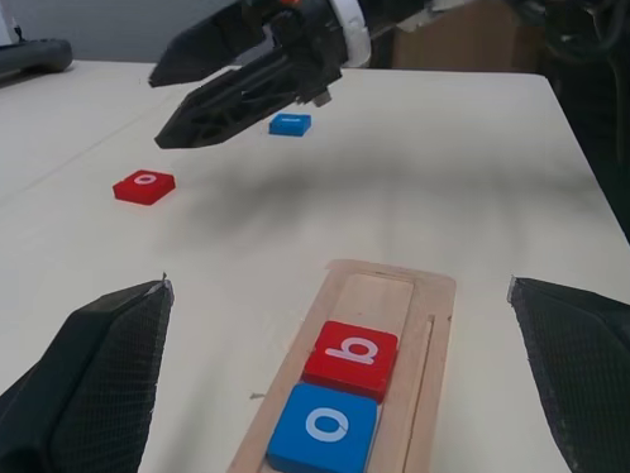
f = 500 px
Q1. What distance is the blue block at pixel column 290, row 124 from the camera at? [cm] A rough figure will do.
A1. 41cm

